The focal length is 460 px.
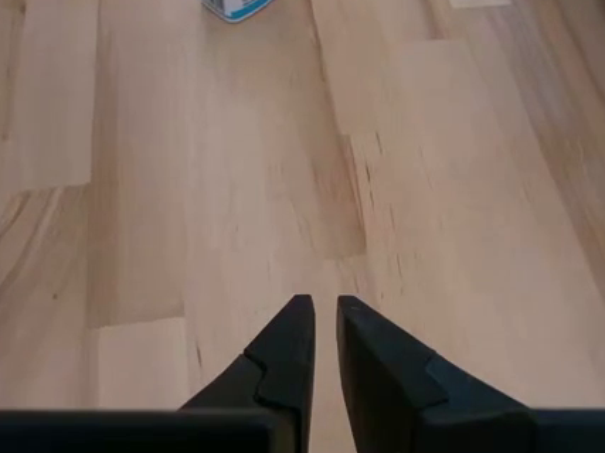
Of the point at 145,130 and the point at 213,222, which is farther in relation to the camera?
the point at 145,130

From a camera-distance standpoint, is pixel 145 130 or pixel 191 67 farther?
pixel 191 67

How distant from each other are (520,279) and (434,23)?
0.176 m

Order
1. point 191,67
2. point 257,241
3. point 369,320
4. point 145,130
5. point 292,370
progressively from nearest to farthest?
point 292,370 < point 369,320 < point 257,241 < point 145,130 < point 191,67

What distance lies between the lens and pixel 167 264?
0.226 meters

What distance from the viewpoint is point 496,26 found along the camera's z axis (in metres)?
0.306

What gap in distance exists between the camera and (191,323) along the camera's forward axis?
0.214 metres

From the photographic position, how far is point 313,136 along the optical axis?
0.262 m

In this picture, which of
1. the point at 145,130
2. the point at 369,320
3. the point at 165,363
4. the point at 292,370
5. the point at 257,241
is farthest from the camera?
the point at 145,130

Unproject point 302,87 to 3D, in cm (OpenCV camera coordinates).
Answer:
(0.0, -8.3, 27.6)

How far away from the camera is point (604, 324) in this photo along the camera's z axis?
0.226 m

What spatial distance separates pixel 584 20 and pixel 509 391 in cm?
25.4

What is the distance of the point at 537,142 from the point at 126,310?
0.242 meters

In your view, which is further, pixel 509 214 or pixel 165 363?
pixel 509 214

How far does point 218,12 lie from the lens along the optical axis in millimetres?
292

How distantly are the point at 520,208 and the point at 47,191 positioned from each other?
0.253 m

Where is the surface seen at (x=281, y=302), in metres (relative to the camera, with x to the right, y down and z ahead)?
(-0.010, 0.037, 0.221)

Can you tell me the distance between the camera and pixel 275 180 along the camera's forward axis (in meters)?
0.249

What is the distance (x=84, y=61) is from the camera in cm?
27.6

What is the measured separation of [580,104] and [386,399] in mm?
278

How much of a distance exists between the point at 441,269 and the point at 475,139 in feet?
0.279

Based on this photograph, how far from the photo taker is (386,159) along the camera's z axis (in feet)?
0.847

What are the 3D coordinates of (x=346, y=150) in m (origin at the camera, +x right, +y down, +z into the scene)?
(0.024, -0.042, 0.259)
